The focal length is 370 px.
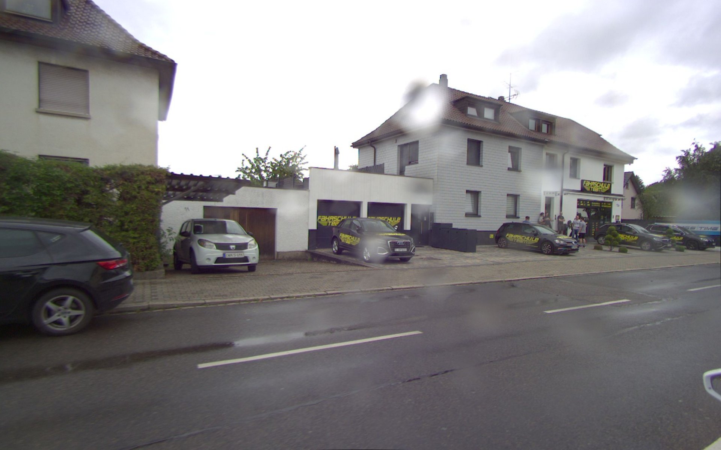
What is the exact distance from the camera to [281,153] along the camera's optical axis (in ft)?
104

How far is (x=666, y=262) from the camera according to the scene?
16.6 m

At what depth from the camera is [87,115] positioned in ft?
40.4

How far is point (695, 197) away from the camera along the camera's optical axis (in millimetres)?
29765

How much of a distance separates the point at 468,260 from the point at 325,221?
23.0 feet

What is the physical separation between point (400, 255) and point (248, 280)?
253 inches

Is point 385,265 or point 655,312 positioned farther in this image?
point 385,265

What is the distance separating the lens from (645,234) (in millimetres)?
23201

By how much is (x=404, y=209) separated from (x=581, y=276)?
31.6ft

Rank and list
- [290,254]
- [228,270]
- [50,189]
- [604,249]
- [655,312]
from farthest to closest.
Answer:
1. [604,249]
2. [290,254]
3. [228,270]
4. [50,189]
5. [655,312]

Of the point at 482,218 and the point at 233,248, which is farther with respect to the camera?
the point at 482,218

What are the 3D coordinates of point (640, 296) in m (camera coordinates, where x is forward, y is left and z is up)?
(8.33, -6.25, -1.49)

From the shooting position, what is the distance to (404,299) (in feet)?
64.4

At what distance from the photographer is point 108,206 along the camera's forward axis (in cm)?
777

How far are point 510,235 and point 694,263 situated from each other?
299 inches

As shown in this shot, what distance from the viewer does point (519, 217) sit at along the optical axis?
2366 cm

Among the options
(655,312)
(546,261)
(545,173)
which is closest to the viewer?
(655,312)

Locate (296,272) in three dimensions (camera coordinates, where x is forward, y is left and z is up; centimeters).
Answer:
(959, 173, -112)

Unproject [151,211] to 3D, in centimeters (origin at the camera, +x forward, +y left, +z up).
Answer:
(811, 464, 35)

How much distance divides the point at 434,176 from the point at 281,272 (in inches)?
497

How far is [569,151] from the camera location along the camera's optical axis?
1027 inches

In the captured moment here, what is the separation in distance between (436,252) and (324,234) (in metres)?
5.30
